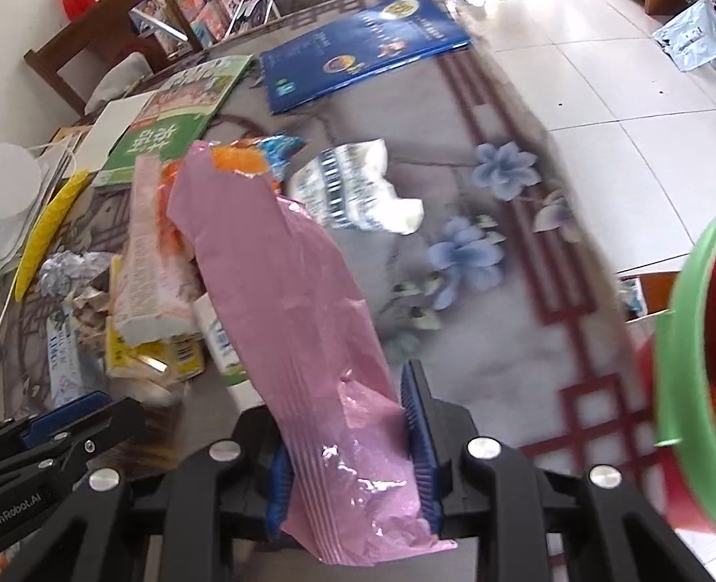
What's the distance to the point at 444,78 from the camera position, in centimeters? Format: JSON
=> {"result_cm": 38.4}
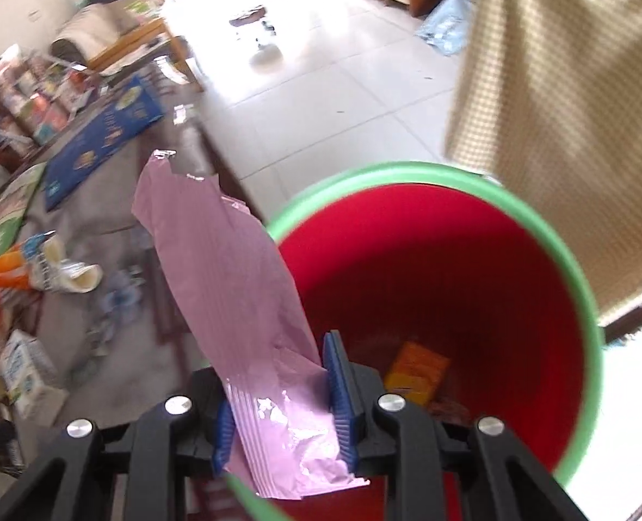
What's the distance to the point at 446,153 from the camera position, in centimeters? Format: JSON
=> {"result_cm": 47.8}
